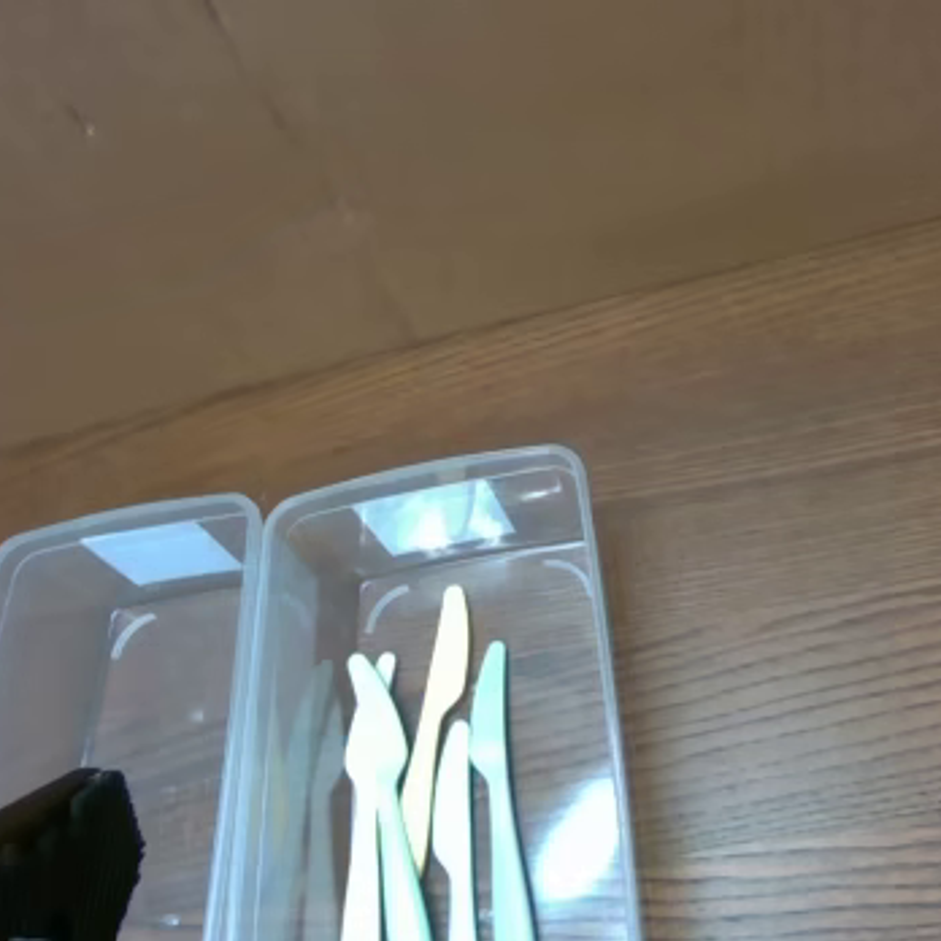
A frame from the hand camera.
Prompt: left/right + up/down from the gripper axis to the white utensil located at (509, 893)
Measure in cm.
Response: left by 1.8; down by 30.9

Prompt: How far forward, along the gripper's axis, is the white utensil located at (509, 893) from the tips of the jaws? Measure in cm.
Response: 25.1

